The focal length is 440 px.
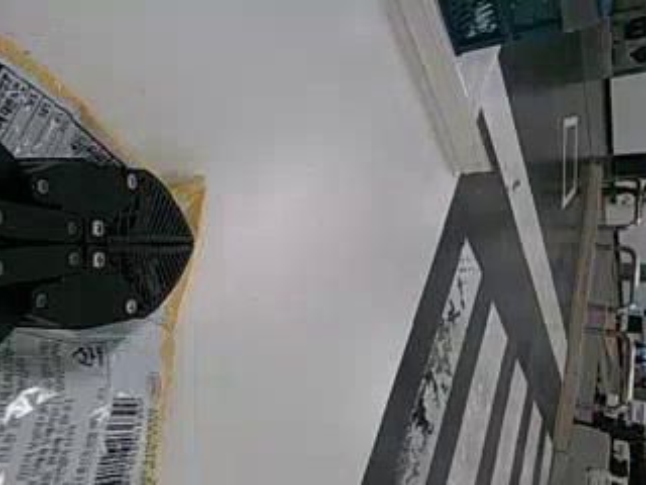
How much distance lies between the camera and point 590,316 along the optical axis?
639.0cm

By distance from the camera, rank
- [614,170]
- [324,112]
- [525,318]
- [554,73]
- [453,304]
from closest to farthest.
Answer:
[324,112]
[453,304]
[525,318]
[554,73]
[614,170]

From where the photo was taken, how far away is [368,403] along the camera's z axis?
0.393 meters

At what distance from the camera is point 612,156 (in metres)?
9.027

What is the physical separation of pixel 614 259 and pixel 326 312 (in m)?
9.534

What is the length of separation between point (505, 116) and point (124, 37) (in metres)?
3.570

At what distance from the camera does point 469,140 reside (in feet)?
1.653

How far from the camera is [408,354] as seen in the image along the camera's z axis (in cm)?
212.2

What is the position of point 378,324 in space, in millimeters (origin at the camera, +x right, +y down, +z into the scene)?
(51, 76, 407)

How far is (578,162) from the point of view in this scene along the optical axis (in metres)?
6.282

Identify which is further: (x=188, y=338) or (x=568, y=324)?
(x=568, y=324)

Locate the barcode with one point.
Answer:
(122,441)

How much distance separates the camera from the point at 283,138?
0.991ft

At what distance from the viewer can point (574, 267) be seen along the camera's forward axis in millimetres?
6169

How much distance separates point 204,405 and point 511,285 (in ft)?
12.189

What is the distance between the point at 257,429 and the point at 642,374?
1446.9 cm

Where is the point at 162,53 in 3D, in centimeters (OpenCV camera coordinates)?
(-8.4, -9.9, 22.9)

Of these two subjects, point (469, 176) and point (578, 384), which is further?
point (578, 384)
